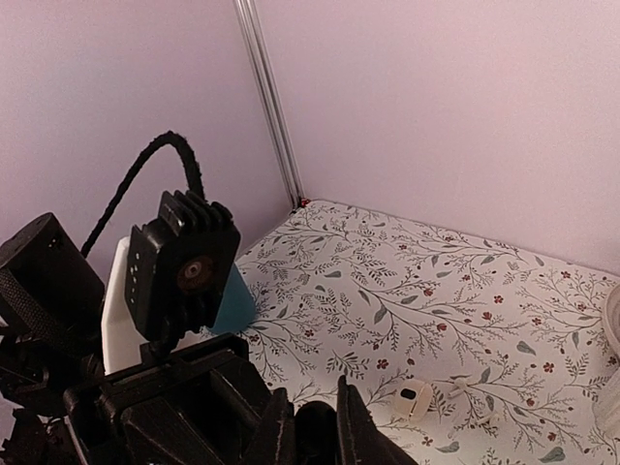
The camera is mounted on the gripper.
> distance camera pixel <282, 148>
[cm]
80.0 cm
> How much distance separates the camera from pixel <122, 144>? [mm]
520 mm
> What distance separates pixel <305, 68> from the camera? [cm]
63.5 cm
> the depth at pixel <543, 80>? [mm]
360 mm
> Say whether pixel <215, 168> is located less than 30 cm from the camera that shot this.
nope
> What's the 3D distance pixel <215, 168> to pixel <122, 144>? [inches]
8.5 in
